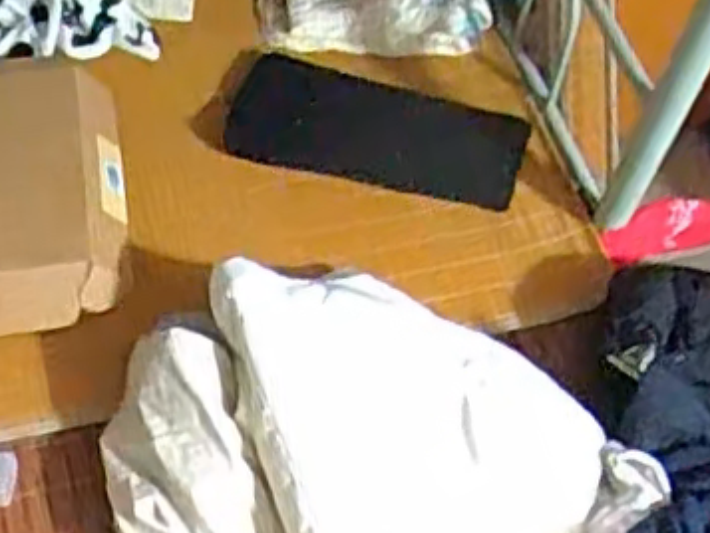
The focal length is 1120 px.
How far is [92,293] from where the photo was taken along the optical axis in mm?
1451

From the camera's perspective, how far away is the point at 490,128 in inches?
63.92

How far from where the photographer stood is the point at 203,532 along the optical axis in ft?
4.143

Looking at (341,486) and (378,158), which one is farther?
(378,158)

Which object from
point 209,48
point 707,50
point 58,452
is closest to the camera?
point 707,50

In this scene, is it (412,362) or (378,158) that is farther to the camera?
(378,158)

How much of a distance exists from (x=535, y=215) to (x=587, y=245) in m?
0.082

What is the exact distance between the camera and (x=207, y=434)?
1.291 metres

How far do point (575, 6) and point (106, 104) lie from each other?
68.4 centimetres

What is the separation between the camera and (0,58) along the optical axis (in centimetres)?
165.2

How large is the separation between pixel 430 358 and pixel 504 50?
0.566 m

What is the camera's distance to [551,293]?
1.545 m

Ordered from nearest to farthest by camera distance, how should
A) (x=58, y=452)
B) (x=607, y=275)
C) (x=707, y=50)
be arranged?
(x=707, y=50) < (x=58, y=452) < (x=607, y=275)

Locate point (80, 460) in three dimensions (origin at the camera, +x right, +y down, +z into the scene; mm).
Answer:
(-341, 241, 1384)

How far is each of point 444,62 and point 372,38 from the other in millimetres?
115

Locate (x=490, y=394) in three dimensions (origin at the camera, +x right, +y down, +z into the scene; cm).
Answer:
(15.9, 15.1, 133.1)

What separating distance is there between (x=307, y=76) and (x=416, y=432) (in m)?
0.636

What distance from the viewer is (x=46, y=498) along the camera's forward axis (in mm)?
1365

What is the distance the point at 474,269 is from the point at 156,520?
56.4 cm

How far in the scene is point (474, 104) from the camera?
164.9cm

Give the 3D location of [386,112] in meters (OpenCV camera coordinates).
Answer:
(0.047, -0.228, 1.657)

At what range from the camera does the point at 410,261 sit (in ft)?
5.160
